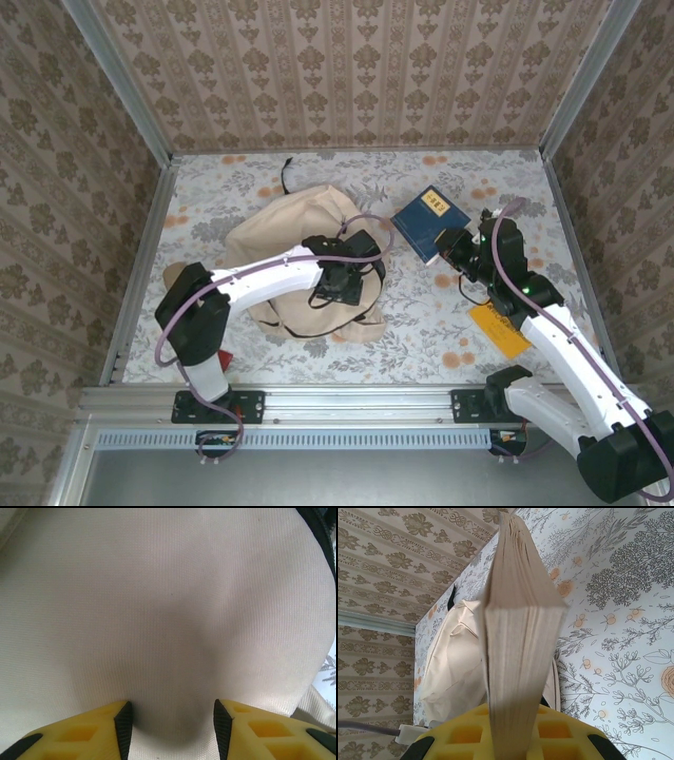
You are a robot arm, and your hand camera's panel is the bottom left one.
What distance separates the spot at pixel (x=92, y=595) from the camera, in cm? 9.1 cm
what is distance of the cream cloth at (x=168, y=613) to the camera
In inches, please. 3.6 in
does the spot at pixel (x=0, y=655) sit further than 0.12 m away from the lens no
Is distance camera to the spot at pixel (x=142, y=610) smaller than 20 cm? yes
